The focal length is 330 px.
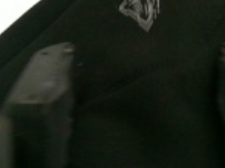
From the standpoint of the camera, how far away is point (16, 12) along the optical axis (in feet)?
0.428

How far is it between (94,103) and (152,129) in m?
0.018

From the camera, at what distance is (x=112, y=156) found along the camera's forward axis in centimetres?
9.0

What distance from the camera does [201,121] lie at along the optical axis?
94 millimetres

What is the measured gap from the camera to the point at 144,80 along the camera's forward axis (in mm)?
96

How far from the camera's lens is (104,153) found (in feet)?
0.296

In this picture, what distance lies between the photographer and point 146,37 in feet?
0.330

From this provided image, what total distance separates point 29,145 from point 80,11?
0.169 ft

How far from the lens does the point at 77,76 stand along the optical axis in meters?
0.097

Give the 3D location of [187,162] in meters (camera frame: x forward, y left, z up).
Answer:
(0.090, -0.020, -0.021)

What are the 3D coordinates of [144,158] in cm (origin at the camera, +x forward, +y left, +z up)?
(9.1, -0.9, -2.0)

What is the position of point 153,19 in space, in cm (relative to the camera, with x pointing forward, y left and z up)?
(10.2, -1.3, 2.0)

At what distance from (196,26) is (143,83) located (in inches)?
1.01

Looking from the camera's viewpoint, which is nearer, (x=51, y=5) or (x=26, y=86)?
(x=26, y=86)

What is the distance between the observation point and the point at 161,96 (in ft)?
0.308

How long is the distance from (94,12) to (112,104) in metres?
0.030

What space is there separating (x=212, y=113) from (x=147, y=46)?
0.088 feet

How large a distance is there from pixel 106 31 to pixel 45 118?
4.3 cm

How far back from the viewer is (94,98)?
96 mm

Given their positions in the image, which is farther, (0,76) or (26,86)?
(0,76)
